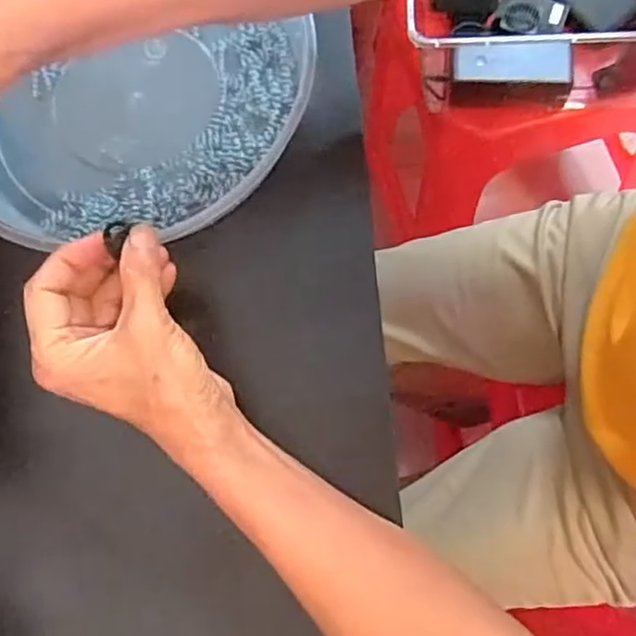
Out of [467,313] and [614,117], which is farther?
[614,117]

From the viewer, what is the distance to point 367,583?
0.27 metres

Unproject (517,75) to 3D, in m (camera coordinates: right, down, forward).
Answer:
(0.211, -0.256, 0.653)

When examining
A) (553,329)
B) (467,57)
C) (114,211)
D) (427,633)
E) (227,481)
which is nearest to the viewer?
(427,633)

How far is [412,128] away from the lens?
3.782 feet

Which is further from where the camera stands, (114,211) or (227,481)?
(114,211)

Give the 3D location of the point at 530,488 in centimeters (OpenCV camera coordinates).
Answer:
(17.8, 14.3, 51.1)

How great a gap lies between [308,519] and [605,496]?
0.31 metres

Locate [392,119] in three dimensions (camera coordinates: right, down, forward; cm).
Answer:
(13.7, -36.0, 114.6)

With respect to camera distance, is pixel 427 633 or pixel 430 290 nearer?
pixel 427 633

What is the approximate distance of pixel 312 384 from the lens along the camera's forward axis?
1.662 feet

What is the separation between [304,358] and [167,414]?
0.728 ft

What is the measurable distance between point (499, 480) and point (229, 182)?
33.0cm

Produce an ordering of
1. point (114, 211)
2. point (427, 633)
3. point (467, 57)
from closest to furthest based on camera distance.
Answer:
point (427, 633), point (114, 211), point (467, 57)

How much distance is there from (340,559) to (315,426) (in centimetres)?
21.0

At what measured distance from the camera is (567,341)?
1.737 feet

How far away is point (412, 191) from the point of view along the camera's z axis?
1.19m

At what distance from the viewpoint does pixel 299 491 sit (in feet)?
0.98

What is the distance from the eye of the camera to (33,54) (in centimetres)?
29.5

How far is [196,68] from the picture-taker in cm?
42.6

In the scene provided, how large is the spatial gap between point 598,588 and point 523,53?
518 mm

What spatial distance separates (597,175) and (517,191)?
0.14 metres

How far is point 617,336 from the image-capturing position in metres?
0.43
